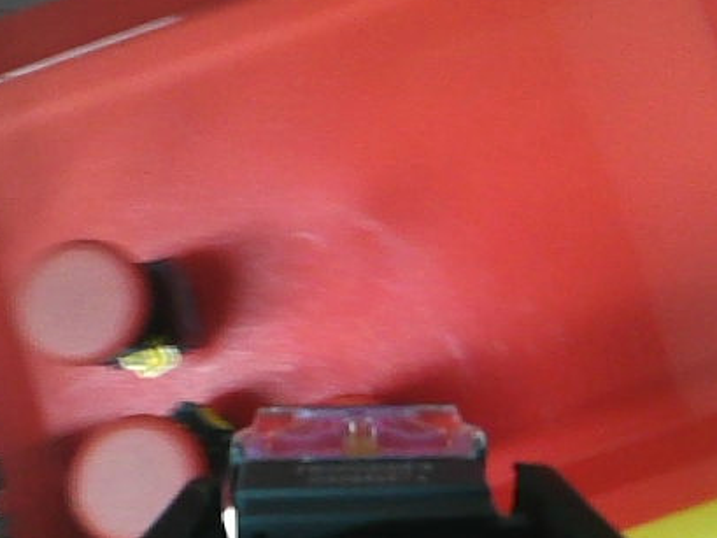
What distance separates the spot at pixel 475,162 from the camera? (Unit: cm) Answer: Approx. 33.1 cm
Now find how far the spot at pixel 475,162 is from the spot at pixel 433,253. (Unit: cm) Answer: Approx. 3.9 cm
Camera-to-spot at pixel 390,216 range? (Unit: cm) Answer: Approx. 33.0 cm
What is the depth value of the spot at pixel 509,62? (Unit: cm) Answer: Approx. 33.7 cm
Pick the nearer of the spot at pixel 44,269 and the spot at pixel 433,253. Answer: The spot at pixel 44,269
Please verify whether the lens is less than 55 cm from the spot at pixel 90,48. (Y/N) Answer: Y
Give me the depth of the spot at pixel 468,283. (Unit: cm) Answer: Approx. 32.2 cm
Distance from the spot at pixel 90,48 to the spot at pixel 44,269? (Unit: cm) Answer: Approx. 12.4 cm
